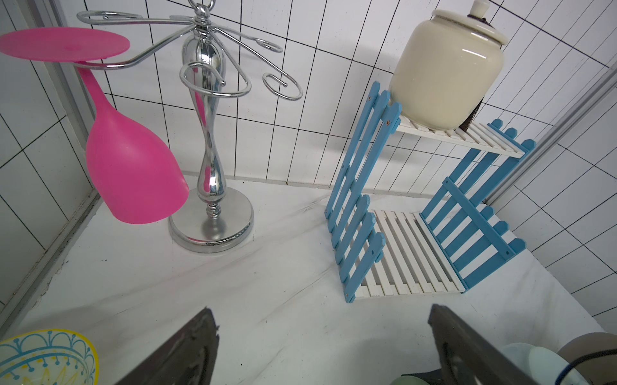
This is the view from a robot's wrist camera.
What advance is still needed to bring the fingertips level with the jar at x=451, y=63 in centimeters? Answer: roughly 23.1 centimeters
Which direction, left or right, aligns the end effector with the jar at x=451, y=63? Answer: right
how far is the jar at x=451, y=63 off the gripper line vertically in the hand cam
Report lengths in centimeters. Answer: up by 10.1 centimeters
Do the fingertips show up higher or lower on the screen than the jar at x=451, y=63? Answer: lower
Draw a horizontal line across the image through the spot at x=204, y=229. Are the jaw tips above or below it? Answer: below
